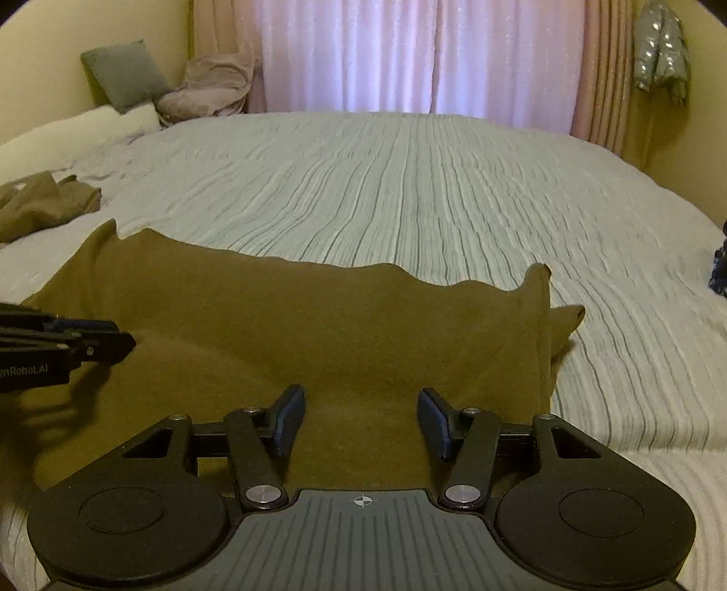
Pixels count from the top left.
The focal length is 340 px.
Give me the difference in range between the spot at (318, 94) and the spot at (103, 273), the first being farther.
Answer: The extra depth of the spot at (318, 94) over the spot at (103, 273) is 1354 millimeters.
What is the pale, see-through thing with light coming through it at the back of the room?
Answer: It is a sheer curtain hanging over a window.
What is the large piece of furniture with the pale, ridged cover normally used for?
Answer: Sleeping or resting on
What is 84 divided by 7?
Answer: Twelve
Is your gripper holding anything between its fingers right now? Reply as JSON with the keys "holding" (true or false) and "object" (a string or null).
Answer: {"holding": false, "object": null}
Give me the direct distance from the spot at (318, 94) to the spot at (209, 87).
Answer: From the spot at (318, 94) to the spot at (209, 87) it is 601 millimeters.
